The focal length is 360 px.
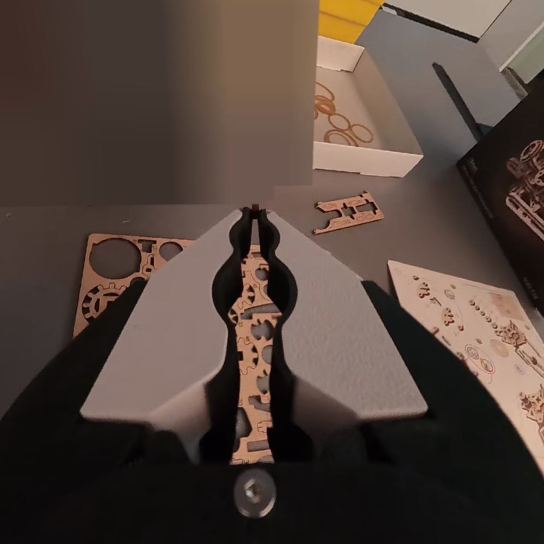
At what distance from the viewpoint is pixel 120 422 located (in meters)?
0.065

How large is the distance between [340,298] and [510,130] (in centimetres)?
39.4

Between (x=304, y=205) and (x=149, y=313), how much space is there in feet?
0.807

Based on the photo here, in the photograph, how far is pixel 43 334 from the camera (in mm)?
198

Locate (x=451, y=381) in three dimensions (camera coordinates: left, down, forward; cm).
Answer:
(-3.5, 2.1, 7.3)

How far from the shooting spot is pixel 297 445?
8.42 inches

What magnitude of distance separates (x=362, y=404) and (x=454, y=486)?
1.7cm

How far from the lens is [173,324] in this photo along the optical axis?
0.083m

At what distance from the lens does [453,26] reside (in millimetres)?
2863

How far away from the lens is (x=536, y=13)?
2558 millimetres

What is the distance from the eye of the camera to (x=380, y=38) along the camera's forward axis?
544 millimetres

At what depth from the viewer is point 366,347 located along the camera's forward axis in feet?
0.259

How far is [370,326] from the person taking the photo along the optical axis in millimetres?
84

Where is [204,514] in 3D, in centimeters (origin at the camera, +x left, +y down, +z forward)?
(0.9, 3.2, 5.1)

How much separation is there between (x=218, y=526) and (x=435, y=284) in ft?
1.023

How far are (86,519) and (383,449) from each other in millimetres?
45

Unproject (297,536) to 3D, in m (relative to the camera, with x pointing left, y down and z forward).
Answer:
(-0.003, 0.033, 0.049)
